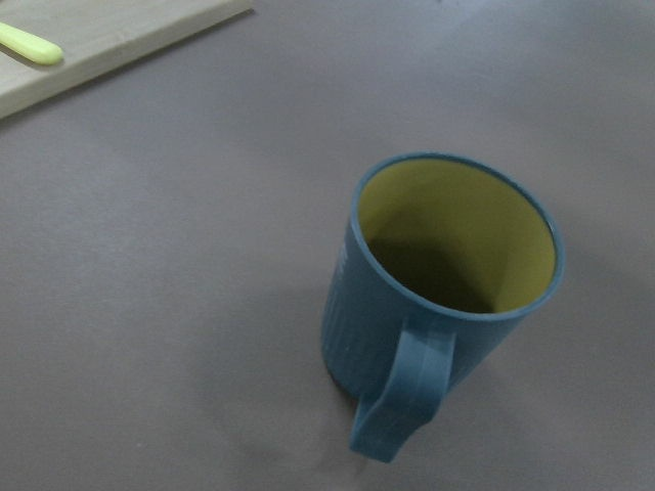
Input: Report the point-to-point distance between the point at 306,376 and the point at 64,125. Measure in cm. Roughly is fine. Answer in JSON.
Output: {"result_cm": 23}
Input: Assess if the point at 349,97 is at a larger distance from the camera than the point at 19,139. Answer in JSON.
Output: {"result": true}
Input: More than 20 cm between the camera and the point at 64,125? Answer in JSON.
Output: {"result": true}
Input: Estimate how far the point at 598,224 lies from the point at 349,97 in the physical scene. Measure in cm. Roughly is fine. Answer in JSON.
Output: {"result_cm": 21}
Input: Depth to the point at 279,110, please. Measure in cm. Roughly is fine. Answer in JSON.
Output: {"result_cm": 36}
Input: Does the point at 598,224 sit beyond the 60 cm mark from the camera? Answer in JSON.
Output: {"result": false}
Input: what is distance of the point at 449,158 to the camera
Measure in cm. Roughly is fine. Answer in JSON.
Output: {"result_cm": 20}
